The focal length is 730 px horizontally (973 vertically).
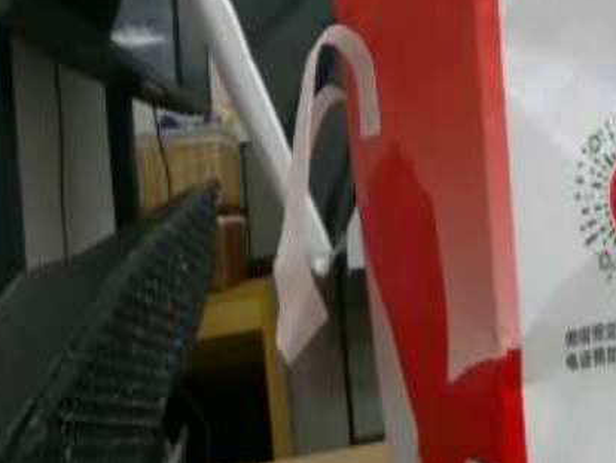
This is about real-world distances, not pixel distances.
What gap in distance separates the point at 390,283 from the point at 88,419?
0.23 m

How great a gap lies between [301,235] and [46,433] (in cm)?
23.0

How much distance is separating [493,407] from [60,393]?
166 mm

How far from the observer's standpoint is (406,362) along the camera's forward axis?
0.30m

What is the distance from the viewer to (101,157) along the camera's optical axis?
4.398 feet

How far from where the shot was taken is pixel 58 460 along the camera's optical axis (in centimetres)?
8.7

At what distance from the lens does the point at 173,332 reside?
4.37 inches

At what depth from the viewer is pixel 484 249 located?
22.5 cm

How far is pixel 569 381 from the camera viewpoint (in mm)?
223

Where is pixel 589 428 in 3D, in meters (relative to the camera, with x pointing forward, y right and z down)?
(0.223, 0.090, 0.048)

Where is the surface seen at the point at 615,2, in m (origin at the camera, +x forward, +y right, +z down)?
(0.226, 0.102, -0.057)

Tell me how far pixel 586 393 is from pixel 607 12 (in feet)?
0.31

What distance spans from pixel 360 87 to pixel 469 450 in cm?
13.0

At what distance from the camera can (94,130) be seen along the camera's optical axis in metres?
1.31

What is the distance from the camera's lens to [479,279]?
0.755 feet

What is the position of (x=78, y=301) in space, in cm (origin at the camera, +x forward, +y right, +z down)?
(9.6, -2.7, 0.6)

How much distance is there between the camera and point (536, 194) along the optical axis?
22.1 centimetres
